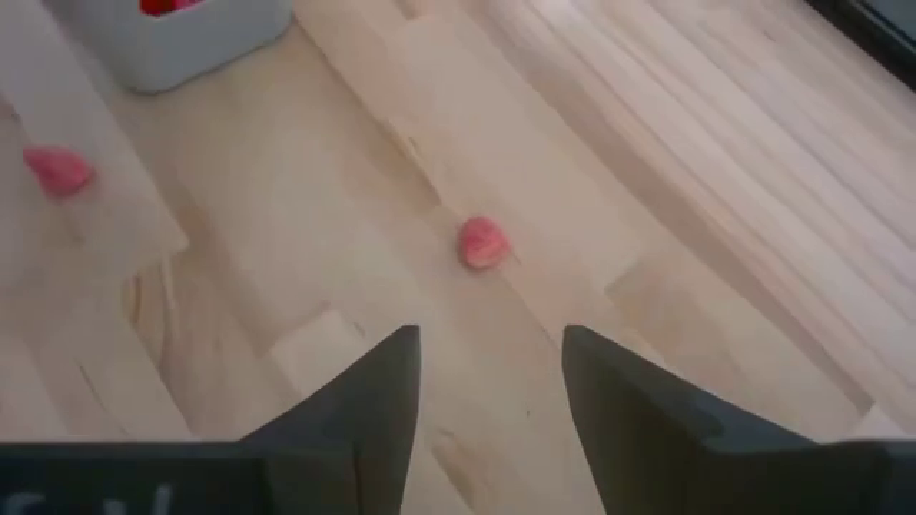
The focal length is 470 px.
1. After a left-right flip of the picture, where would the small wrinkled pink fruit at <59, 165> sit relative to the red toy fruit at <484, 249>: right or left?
right
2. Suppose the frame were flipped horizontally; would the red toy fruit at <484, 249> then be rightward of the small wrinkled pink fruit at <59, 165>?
no
